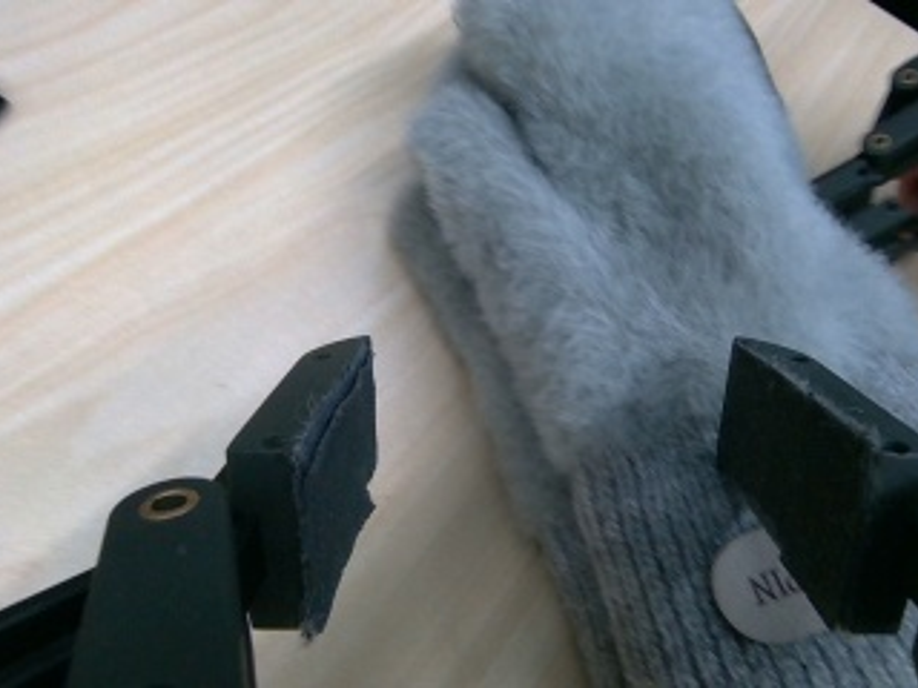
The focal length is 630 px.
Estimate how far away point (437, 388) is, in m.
0.17
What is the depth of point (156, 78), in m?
0.20
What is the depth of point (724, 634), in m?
0.10
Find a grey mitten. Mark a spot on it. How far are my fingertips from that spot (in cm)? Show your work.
Where the fingertips would meet: pixel (549, 385), depth ≈ 11.4 cm
Grey mitten: pixel (621, 236), depth ≈ 15.9 cm
Ahead = object depth − fingertip depth = 15.9 − 11.4 = 4.5 cm
Right of the fingertips ≈ 2.2 cm
Down from the fingertips ≈ -3.5 cm
Total distance = √(ahead² + right² + down²) = √(4.5² + 2.2² + (-3.5)²) = 6.1 cm
